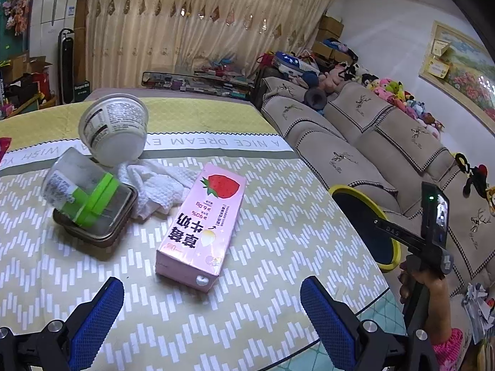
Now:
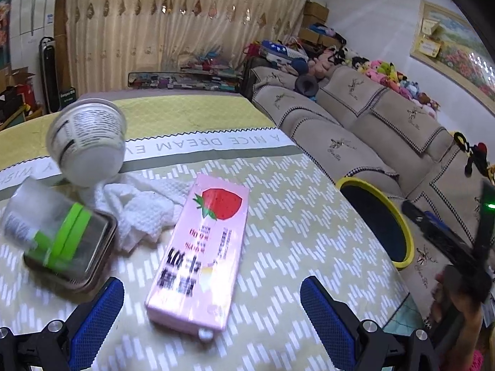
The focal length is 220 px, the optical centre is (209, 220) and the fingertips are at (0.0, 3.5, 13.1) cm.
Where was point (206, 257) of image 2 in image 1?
[207, 223]
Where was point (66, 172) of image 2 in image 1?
[96, 152]
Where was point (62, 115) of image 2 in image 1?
[96, 104]
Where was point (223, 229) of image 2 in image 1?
[222, 205]
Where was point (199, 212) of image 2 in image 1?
[205, 190]
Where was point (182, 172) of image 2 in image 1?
[191, 163]
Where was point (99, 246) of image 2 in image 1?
[123, 208]
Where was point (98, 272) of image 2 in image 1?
[118, 230]
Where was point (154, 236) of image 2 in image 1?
[166, 208]
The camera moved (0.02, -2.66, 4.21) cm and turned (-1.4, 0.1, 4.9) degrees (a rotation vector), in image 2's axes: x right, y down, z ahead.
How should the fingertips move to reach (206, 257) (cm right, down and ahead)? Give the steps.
Match in image 1: (207, 223)
Lens distortion: small
Corrected for the turn = (207, 223) rotated by (1.4, -0.1, -4.9) degrees = (207, 218)
Parallax in y = 218 - 257 = -39 px
Pixels from centre = 218 - 220 = -2 px
Depth = (focal length * move down - pixels from centre * move ahead) / parallax = (220 * (-2.66) - (-2) * 4.21) / (-39) = (-585.2 - (-8.42)) / (-39) = -576.78 / (-39) = 14.8 cm
Right of the camera = (x - centre x) * depth / focal length = (206 - 209) * 14.8 / 220 = -0.2 cm
Down from the camera = (y - centre y) * depth / focal length = (257 - 220) * 14.8 / 220 = 2.5 cm
From the fingertips = (right, down, depth) - fingertips = (-0.2, 2.5, 14.8) - (0.0, 3.5, 13.1) = (-0.2, -1.0, 1.7) cm
Between the fingers? no
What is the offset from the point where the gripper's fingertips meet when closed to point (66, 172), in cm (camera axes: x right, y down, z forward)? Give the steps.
Match in image 1: (96, 152)
Lens distortion: too large to triangulate
Depth by eye ≈ 17.3 cm
Right of the camera ≈ -13.6 cm
Down from the camera ≈ -4.6 cm
From the fingertips = (right, down, depth) - fingertips = (-13.6, -4.6, 17.3) - (0.0, 3.5, 13.1) = (-13.6, -8.1, 4.2) cm
Between the fingers? no
